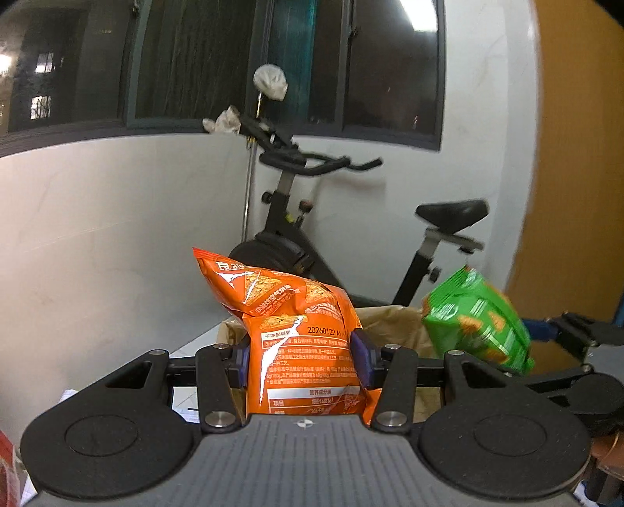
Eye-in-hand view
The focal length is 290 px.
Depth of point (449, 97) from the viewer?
approx. 97.0cm
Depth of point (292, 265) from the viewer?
approx. 107.8cm
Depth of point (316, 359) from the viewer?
approx. 12.0cm
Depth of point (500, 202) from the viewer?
approx. 92.3cm
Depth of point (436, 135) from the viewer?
approx. 108.8cm
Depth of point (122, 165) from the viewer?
approx. 80.4cm
